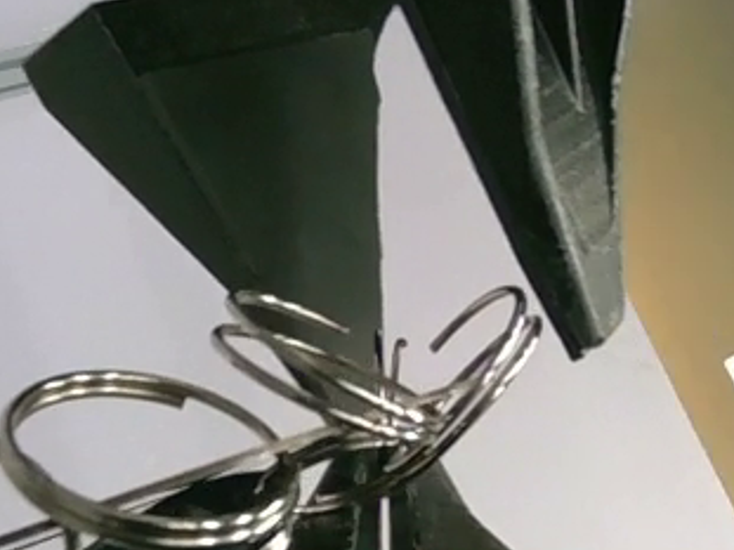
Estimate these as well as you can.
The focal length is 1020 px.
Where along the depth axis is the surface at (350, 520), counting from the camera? Maybe 10.7 cm.
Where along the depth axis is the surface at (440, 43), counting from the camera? Maybe 12.6 cm.
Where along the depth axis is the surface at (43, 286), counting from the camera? Maybe 87.0 cm.
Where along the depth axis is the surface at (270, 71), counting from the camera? Maybe 17.6 cm.
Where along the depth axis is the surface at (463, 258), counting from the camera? Maybe 93.9 cm.
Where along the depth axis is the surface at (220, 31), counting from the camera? Maybe 17.0 cm.
